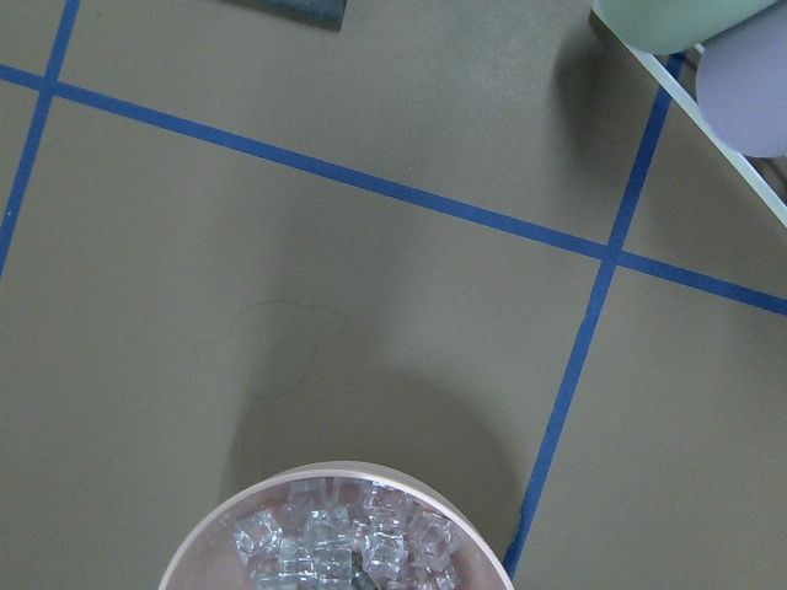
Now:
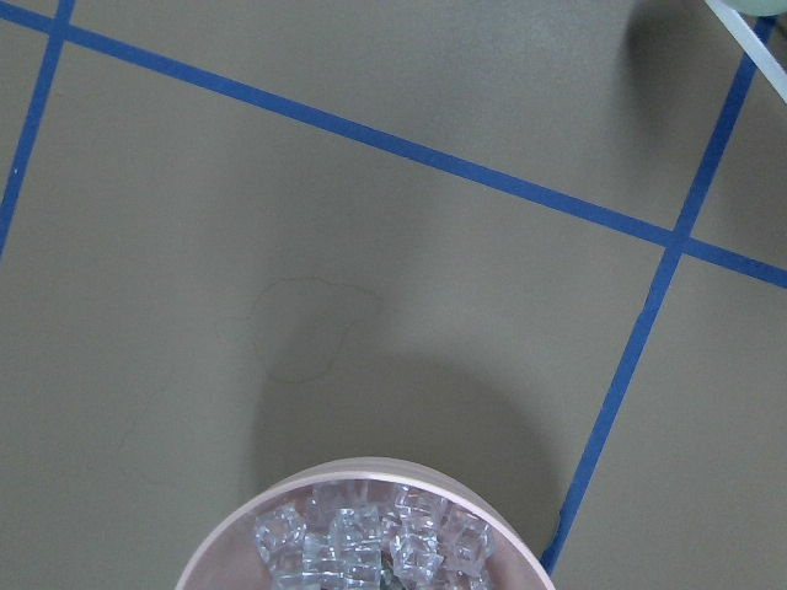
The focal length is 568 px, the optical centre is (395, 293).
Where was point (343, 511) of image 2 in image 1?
[315, 514]
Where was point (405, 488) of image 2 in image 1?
[373, 491]
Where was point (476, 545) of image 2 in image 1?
[440, 540]
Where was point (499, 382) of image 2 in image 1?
[458, 390]
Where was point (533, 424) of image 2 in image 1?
[491, 428]
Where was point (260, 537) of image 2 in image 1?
[239, 543]
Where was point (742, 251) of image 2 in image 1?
[670, 261]
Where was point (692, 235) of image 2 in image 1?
[624, 248]
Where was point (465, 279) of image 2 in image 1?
[423, 296]
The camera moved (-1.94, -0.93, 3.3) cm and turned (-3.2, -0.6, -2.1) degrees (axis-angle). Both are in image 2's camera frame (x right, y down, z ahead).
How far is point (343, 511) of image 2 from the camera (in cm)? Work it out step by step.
Match in image 1: (315, 514)
Lens distortion: small
Without the rotation = (315, 514) rotated by (3.2, 0.6, 2.1) degrees = (315, 475)
Disparity in y = 475 − 511 = -36 px
Pixels from centre = 475 − 293 = 182 px
Depth = (focal length × move down − pixels from centre × move ahead) / disparity = (568 × (-0.93) − 182 × 3.3) / (-36) = (-528.24 − 600.6) / (-36) = -1128.84 / (-36) = 31.4 cm
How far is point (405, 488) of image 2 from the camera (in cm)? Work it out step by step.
Match in image 1: (373, 491)
Lens distortion: small
Without the rotation = (373, 491) rotated by (3.2, 0.6, 2.1) degrees = (373, 455)
Disparity in y = 455 − 488 = -33 px
Pixels from centre = 455 − 293 = 162 px
Depth = (focal length × move down − pixels from centre × move ahead) / disparity = (568 × (-0.93) − 162 × 3.3) / (-33) = (-528.24 − 534.6) / (-33) = -1062.84 / (-33) = 32.2 cm
